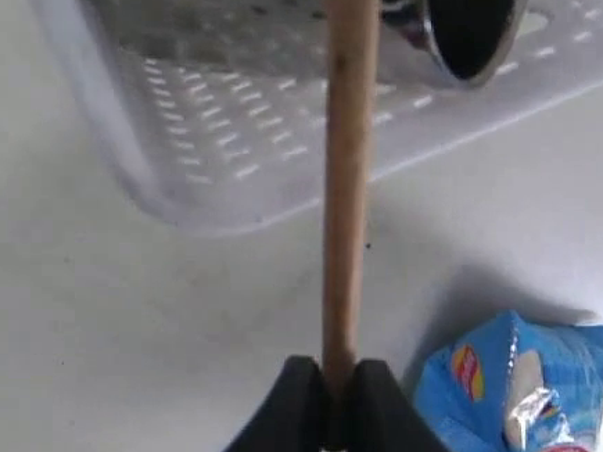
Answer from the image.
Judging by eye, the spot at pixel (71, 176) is 7.7 in from the camera.
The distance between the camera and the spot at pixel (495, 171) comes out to 10.2 in.
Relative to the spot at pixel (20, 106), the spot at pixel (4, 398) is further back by 1.5 in.
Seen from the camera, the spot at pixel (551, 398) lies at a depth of 9.2 in.
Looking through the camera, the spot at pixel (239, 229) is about 8.8 in away.
